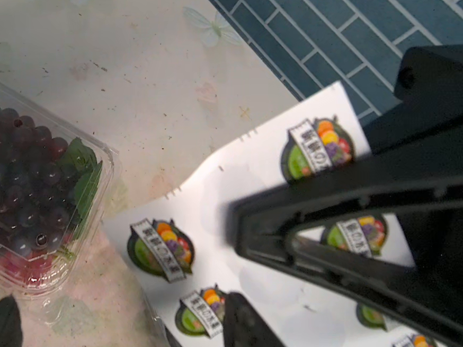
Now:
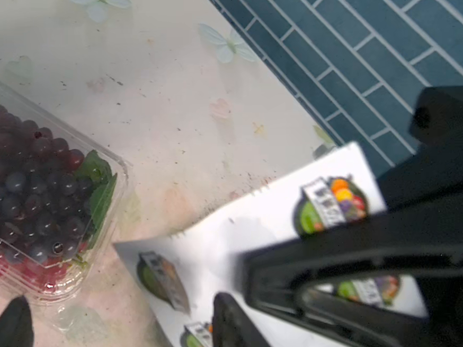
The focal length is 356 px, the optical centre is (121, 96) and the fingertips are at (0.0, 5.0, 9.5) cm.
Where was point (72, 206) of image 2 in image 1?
[56, 196]
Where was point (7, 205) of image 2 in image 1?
out of view
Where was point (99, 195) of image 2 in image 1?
[84, 183]
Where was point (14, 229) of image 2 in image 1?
out of view
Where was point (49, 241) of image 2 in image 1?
[32, 233]
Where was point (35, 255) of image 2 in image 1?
[18, 248]
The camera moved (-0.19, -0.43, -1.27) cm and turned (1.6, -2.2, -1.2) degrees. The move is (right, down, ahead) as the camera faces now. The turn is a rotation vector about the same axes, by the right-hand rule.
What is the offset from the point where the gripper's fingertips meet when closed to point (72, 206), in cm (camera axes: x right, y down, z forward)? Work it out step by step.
Same point in image 1: (56, 196)
Lens distortion: small
With the camera's turn undone = (56, 196) rotated by (-1.6, 2.2, 1.2) degrees = (67, 205)
Parallax in x = 67 - 72 = -5 px, too small to triangulate
Depth ≈ 30.9 cm
Right of the camera ≈ -4.2 cm
Down from the camera ≈ 8.9 cm
From the fingertips = (right, down, depth) - fingertips = (-4.2, 8.9, 30.9) - (0.0, 5.0, 9.5) = (-4.2, 3.9, 21.4) cm
If I closed now, would that point be between the fingertips? no
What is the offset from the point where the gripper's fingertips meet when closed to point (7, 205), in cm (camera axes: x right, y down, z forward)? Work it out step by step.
Same point in image 1: out of view, so can't triangulate
Depth ≈ 29.0 cm
Right of the camera ≈ -9.2 cm
Down from the camera ≈ 8.3 cm
From the fingertips = (right, down, depth) - fingertips = (-9.2, 8.3, 29.0) - (0.0, 5.0, 9.5) = (-9.2, 3.3, 19.5) cm
If I closed now, would that point be between the fingertips? no
